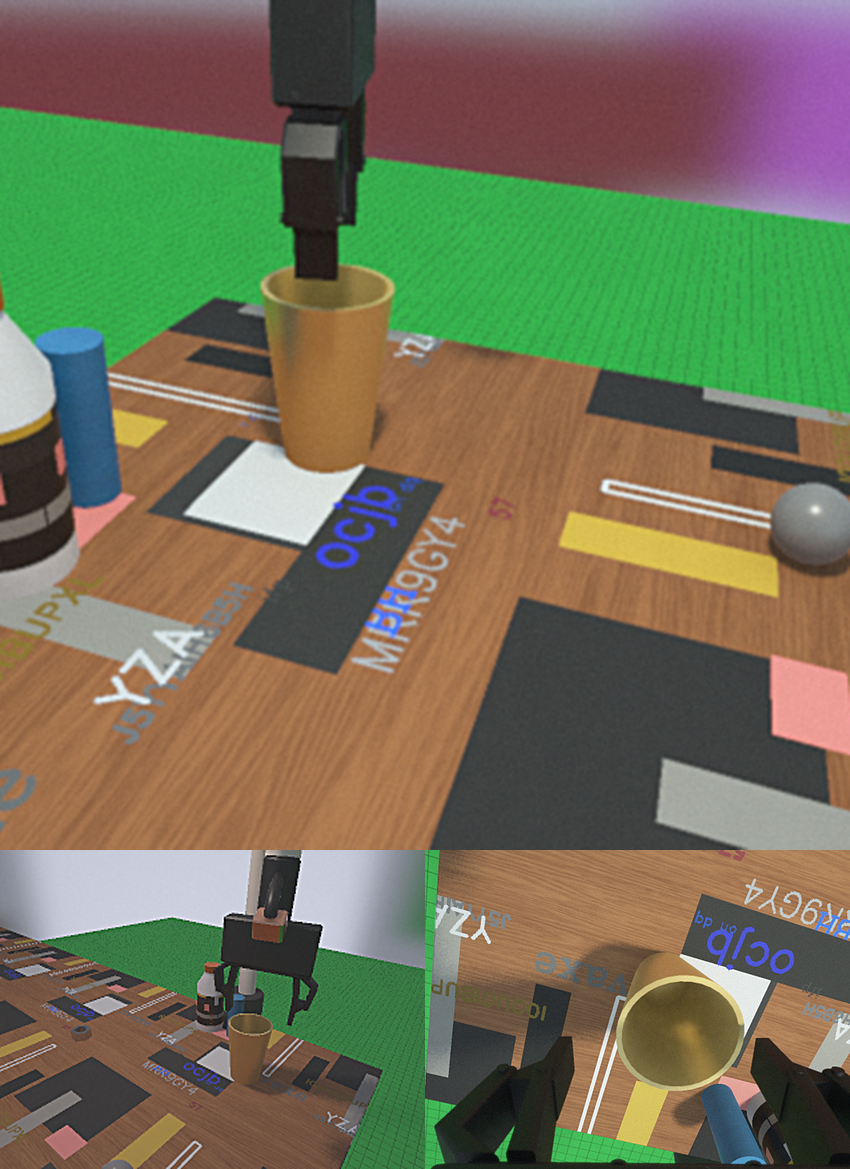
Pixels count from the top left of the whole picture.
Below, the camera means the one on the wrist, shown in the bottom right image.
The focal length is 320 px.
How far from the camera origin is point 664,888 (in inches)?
9.39

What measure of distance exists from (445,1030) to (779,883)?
294 millimetres

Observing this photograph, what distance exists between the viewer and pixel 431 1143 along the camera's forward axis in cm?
153.9

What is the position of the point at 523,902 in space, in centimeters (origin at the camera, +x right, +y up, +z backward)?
(-8.5, 7.9, -24.0)

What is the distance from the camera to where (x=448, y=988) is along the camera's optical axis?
0.264 meters

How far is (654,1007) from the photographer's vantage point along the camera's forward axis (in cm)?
26.6

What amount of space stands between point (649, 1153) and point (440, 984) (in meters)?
1.524

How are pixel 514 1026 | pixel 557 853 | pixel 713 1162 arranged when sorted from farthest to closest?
1. pixel 713 1162
2. pixel 514 1026
3. pixel 557 853

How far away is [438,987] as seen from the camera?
264 millimetres

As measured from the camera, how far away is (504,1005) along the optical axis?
27.1 cm

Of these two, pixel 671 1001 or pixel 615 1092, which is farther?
pixel 615 1092

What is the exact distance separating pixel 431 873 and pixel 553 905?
3.703 feet

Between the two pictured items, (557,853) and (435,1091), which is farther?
(435,1091)

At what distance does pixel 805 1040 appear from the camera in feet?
0.946

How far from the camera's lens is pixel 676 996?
26.6 centimetres

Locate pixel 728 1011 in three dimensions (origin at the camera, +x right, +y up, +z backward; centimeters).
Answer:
(5.1, -0.1, -18.1)

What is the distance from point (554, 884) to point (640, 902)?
63mm
